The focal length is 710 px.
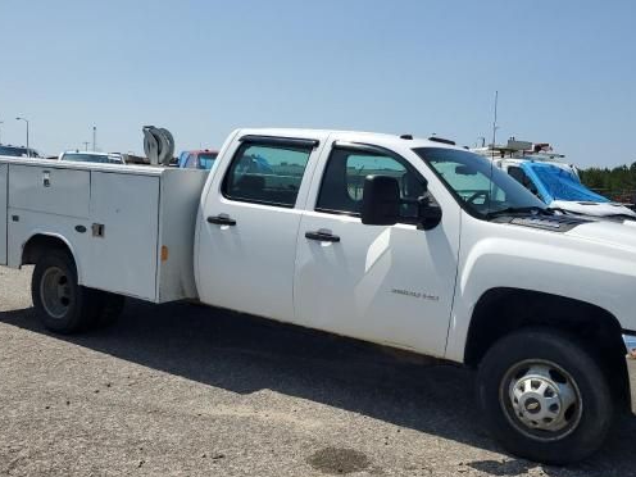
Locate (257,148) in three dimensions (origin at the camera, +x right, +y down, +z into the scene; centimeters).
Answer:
(-49, -73, 579)

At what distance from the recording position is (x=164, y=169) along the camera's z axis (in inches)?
228

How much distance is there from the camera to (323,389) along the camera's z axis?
5459 millimetres

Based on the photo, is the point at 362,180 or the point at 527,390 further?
the point at 362,180

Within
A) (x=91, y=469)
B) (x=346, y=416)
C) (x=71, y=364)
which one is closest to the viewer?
(x=91, y=469)

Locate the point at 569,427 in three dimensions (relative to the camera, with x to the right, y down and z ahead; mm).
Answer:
(1482, 1113, 4096)

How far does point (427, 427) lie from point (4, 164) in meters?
4.80

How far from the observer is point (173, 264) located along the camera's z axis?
5851 mm

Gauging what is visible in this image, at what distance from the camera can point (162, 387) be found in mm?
5396

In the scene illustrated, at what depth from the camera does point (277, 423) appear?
15.4ft

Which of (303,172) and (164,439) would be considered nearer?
(164,439)

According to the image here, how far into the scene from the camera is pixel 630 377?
3920 mm

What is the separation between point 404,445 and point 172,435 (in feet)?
4.75

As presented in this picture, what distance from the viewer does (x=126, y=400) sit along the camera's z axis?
5.07 metres

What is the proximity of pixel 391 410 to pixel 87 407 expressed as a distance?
2098 mm

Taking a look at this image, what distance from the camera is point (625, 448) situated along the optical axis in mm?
4517

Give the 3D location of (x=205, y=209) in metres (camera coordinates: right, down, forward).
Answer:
(-0.91, -0.23, 5.83)

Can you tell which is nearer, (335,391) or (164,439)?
(164,439)

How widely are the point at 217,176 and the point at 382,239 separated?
1748mm

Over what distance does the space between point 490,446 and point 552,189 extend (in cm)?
812

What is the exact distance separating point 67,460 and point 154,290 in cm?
196

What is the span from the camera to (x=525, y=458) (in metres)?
4.25

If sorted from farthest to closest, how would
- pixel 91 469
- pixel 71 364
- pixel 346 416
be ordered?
pixel 71 364 > pixel 346 416 > pixel 91 469
